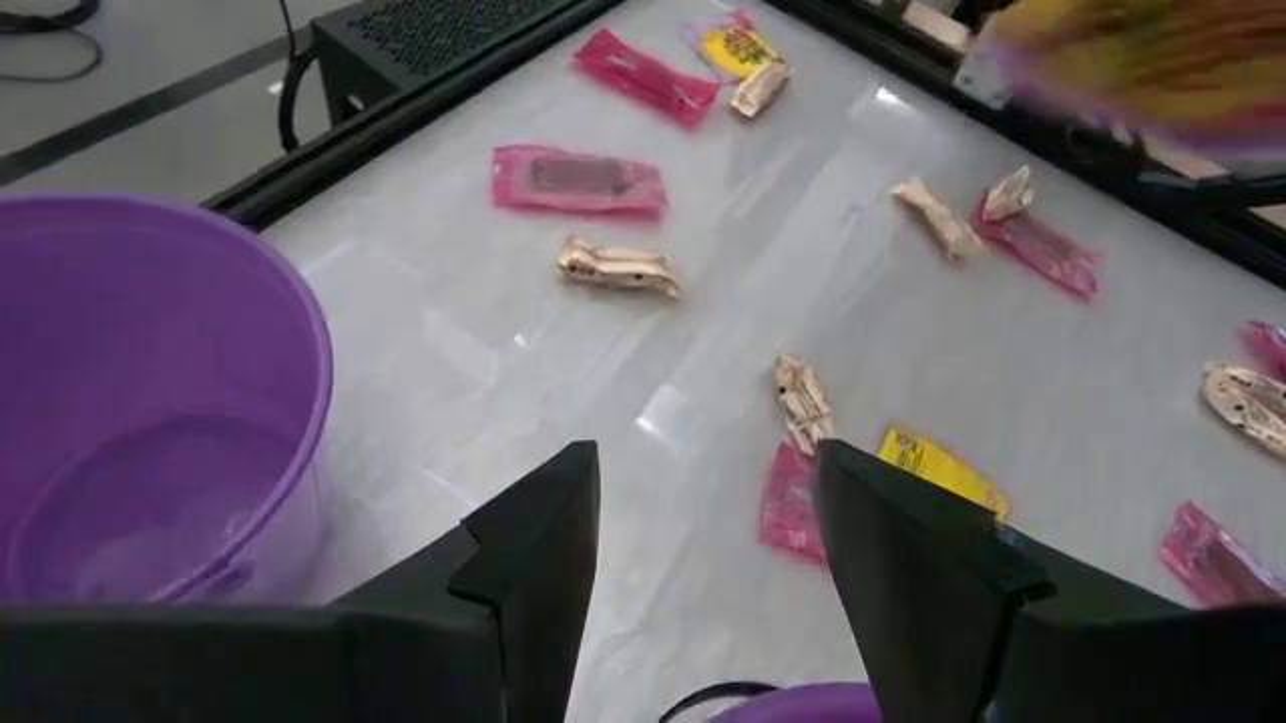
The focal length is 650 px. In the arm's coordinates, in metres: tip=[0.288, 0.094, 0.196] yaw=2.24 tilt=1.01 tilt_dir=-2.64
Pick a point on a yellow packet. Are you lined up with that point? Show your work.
Yellow packet: pixel (909, 450)
Going straight down, the gripper lands at: (550, 696)
Gap right in the image ≈ 0.190 m
Gap up in the image ≈ 0.131 m
Image right, in the arm's axes = (cos(yaw), sin(yaw)) = (cos(2.24), sin(2.24)) = (-0.620, 0.784)
Image up, in the arm's axes = (-sin(yaw), cos(yaw)) = (-0.784, -0.620)
Move = gap right × image right + gap up × image up = 0.190 × (-0.620, 0.784) + 0.131 × (-0.784, -0.620) = (-0.221, 0.068) m
New position = tip + move = (0.288, 0.094) + (-0.221, 0.068) = (0.067, 0.162) m
Length of the move = √((-0.221)² + 0.068²) = 0.231 m
Lined up (within 0.02 m)? 0.231 ≥ 0.02, so no
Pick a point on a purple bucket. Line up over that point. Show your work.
Purple bucket: pixel (167, 340)
Going straight down, the gripper lands at: (550, 696)
Gap right in the image ≈ -0.165 m
Gap up in the image ≈ 0.106 m
Image right, in the arm's axes = (cos(yaw), sin(yaw)) = (cos(2.24), sin(2.24)) = (-0.620, 0.784)
Image up, in the arm's axes = (-sin(yaw), cos(yaw)) = (-0.784, -0.620)
Move = gap right × image right + gap up × image up = -0.165 × (-0.620, 0.784) + 0.106 × (-0.784, -0.620) = (0.019, -0.195) m
New position = tip + move = (0.288, 0.094) + (0.019, -0.195) = (0.307, -0.101) m
Length of the move = √(0.019² + (-0.195)²) = 0.196 m
Lined up before the move (within 0.02 m)? 0.196 ≥ 0.02, so no
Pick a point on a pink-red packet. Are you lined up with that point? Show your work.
Pink-red packet: pixel (547, 177)
Going straight down, the gripper lands at: (550, 696)
Gap right in the image ≈ -0.031 m
Gap up in the image ≈ 0.298 m
Image right, in the arm's axes = (cos(yaw), sin(yaw)) = (cos(2.24), sin(2.24)) = (-0.620, 0.784)
Image up, in the arm's axes = (-sin(yaw), cos(yaw)) = (-0.784, -0.620)
Move = gap right × image right + gap up × image up = -0.031 × (-0.620, 0.784) + 0.298 × (-0.784, -0.620) = (-0.214, -0.209) m
New position = tip + move = (0.288, 0.094) + (-0.214, -0.209) = (0.074, -0.115) m
Length of the move = √((-0.214)² + (-0.209)²) = 0.299 m
Lined up (within 0.02 m)? 0.299 ≥ 0.02, so no
